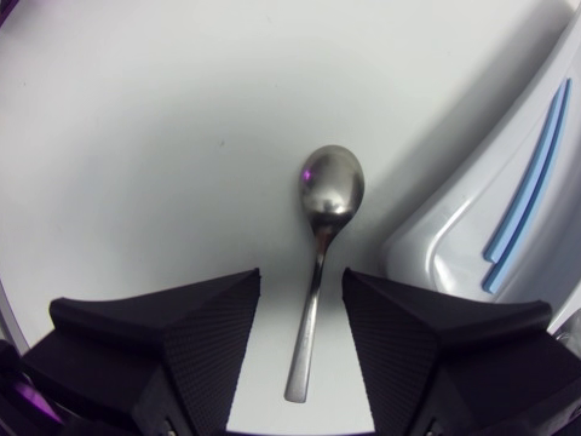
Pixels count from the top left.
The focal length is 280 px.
Query: Roughly how far is the blue strip at pixel column 530, row 182 from the steel spoon at pixel column 331, row 183 in the actual scene? Reply in plain English.
Result: Roughly 11.1 cm in a straight line.
Query: what's the gap in depth from the blue strip at pixel column 530, row 182 to the surface at column 81, row 267
Reply in plain English.
Result: It's 3.3 cm farther away.
Query: Let me know the depth of the steel spoon at pixel column 331, row 183. Reply in plain English.
Result: It's 13.2 cm away.
Query: How far are the surface at column 295, row 11 and the surface at column 410, row 187 from each other? Reply in plain English.
Result: My estimate is 11.9 cm.
Query: Along the viewing direction, how far away is the surface at column 295, row 11? Reply in plain English.
Result: I'd say 12.7 cm.
Query: I'd like the distance from the camera to the surface at column 124, row 47. Reply in plain English.
Result: Maybe 14.0 cm.
Query: please estimate depth for the surface at column 162, row 200
Reply in plain English.
Result: The depth is 13.1 cm.
Query: distance from camera to the surface at column 441, row 284? Reply in plain English.
Result: That's 11.3 cm.
